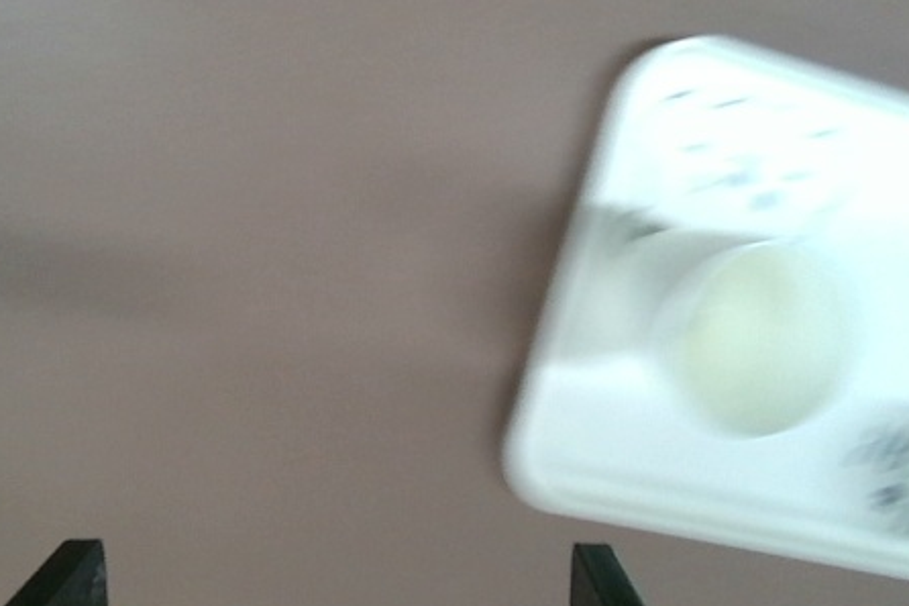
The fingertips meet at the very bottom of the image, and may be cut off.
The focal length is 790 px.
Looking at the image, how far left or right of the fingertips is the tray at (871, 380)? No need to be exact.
0.25 m right
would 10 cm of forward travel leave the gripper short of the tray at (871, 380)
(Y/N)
Y
